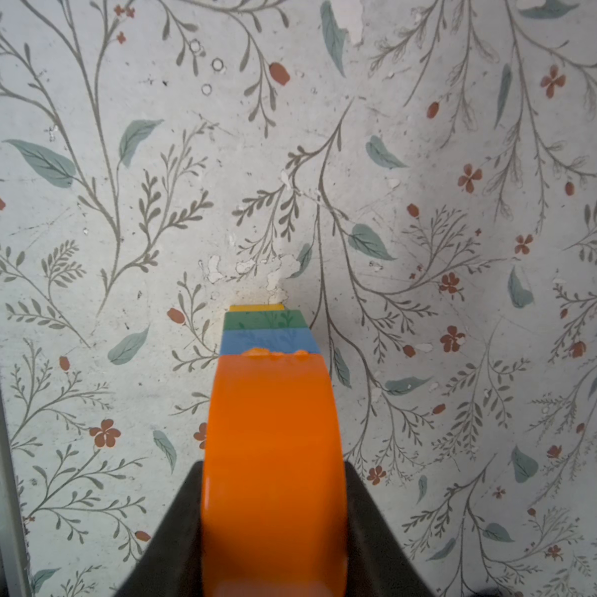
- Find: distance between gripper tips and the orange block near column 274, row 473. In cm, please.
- 2.2 centimetres
